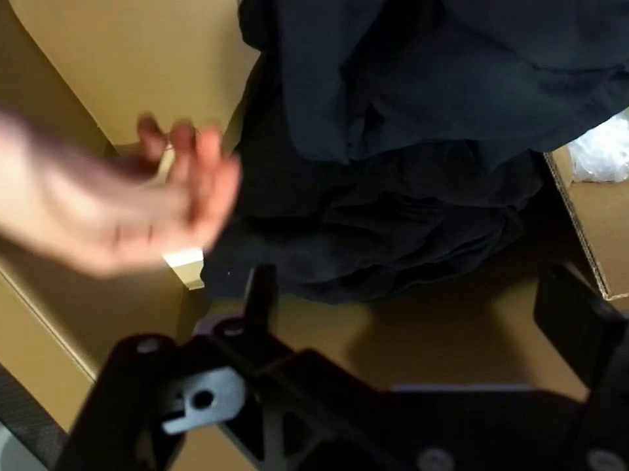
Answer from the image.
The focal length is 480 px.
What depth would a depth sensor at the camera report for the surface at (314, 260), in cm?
55.9 centimetres, roughly.

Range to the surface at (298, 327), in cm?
It's roughly 61.4 centimetres from the lens.

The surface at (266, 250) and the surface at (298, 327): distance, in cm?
Close to 11.2 centimetres.

